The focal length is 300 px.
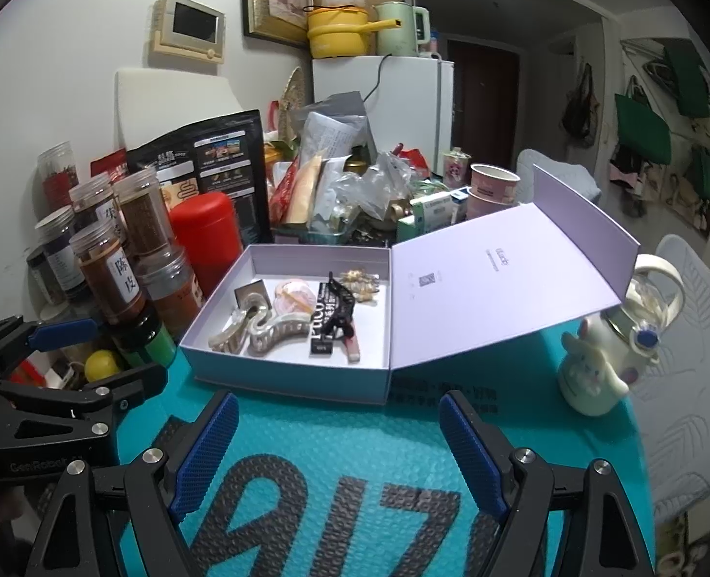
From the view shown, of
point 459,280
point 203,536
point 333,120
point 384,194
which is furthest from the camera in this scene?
point 333,120

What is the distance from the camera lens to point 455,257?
0.34 m

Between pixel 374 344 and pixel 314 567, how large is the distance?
255 millimetres

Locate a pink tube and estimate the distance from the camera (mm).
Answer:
(353,343), 340 mm

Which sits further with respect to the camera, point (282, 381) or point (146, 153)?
point (146, 153)

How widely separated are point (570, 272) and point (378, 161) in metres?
0.43

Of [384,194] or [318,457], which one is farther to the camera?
[384,194]

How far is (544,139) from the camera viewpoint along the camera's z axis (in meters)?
2.28

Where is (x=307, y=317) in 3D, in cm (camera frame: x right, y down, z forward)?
(-5.7, 3.5, 35.6)

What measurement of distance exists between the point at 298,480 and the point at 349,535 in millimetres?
69

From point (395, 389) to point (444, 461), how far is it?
9.6 cm

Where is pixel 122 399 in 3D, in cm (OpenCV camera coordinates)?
(-10.3, 4.7, 9.6)

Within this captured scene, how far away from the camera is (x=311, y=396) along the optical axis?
29.4 centimetres

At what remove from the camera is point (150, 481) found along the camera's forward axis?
5.4 centimetres

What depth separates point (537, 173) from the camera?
323mm

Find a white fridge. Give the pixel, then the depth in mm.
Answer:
(409,110), 929 mm

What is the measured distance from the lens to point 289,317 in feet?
1.14

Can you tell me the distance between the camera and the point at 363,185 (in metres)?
0.51

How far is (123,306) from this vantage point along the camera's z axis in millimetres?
268

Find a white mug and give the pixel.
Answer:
(594, 377)
